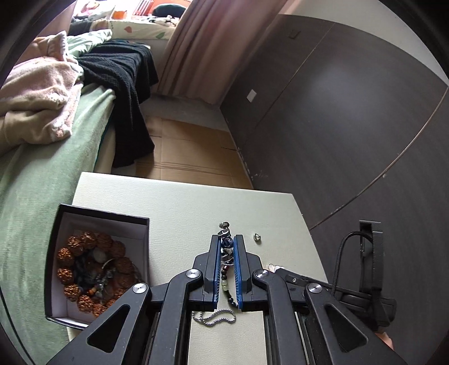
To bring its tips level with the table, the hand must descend 10.0 centimeters.
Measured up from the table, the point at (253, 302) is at 14.5 centimeters.
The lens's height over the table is 21.2 centimeters.
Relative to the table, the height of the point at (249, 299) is 14.4 centimeters.
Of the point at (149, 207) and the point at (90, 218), the point at (149, 207) is lower.
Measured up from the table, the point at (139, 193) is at 0.0 centimeters.
